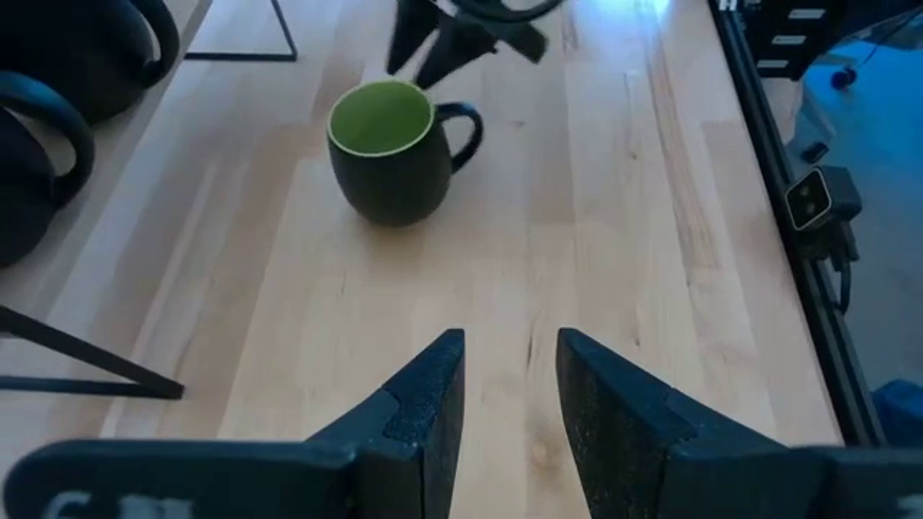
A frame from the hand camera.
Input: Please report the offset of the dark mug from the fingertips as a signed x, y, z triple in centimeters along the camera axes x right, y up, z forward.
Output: [-6.2, 9.5, 24.0]
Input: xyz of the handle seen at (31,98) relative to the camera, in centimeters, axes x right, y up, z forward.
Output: [-20.1, 7.7, 21.4]
